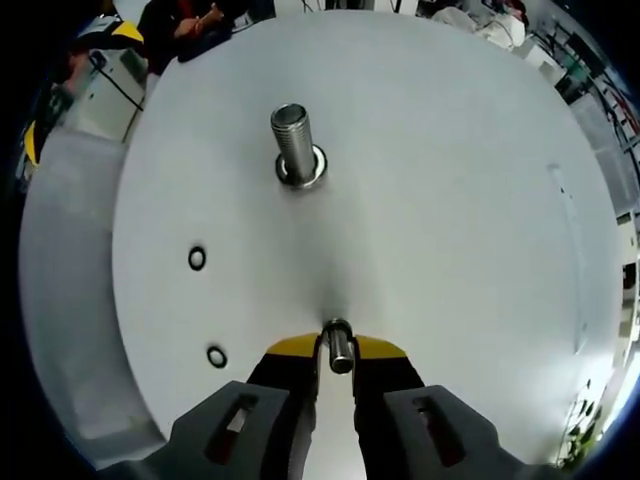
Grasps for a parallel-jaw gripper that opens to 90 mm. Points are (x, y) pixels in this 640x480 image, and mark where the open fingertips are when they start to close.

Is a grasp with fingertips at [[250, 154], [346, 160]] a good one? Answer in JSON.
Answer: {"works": true}

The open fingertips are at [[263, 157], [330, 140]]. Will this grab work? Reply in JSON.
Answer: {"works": true}

